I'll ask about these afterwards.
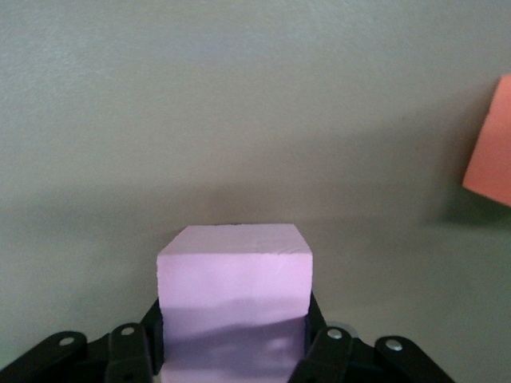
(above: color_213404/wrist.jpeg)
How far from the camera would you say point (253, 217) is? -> 17.6 centimeters
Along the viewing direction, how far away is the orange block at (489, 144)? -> 16.1 centimeters
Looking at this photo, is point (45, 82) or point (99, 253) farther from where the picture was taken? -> point (99, 253)
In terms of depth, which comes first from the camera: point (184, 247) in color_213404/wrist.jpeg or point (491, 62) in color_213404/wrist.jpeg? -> point (184, 247) in color_213404/wrist.jpeg
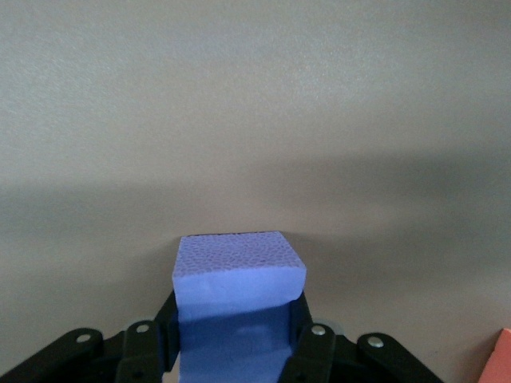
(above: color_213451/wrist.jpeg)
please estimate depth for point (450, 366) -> 22.9 centimeters
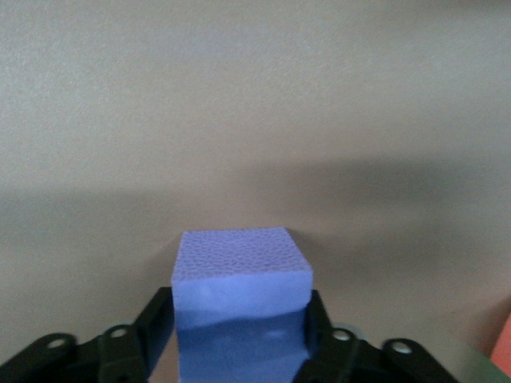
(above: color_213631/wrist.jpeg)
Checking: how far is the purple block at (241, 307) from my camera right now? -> 12.7 centimeters
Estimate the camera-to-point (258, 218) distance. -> 17.8 centimeters
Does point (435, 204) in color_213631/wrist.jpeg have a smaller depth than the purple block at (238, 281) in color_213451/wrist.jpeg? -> no
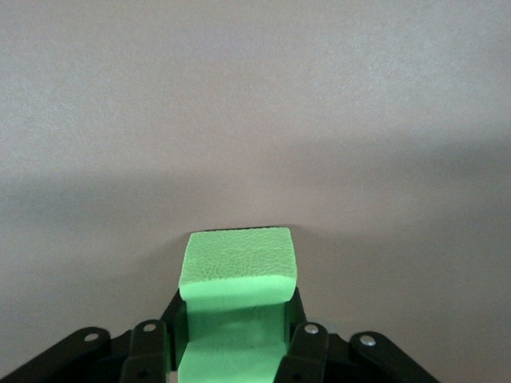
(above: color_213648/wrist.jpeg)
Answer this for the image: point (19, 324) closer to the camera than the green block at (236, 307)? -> no
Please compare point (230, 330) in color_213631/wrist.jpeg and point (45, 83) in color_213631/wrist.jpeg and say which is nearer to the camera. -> point (230, 330) in color_213631/wrist.jpeg
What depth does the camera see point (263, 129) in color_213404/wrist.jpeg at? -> 16.2 centimeters
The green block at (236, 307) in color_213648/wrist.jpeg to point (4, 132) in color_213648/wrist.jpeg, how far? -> 16.3 centimeters
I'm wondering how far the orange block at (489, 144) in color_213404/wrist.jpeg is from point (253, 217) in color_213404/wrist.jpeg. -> 13.1 centimeters
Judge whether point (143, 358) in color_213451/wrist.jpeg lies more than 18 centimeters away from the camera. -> no
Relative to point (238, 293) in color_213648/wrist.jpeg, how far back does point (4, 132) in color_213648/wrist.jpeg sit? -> 3.8 centimeters
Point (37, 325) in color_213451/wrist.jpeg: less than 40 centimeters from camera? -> yes
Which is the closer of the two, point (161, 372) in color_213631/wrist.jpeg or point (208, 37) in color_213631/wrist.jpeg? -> point (208, 37) in color_213631/wrist.jpeg
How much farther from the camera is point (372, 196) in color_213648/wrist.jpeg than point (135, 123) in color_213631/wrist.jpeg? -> 3.7 centimeters
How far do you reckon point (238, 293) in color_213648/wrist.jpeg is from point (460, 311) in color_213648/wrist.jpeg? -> 17.7 centimeters
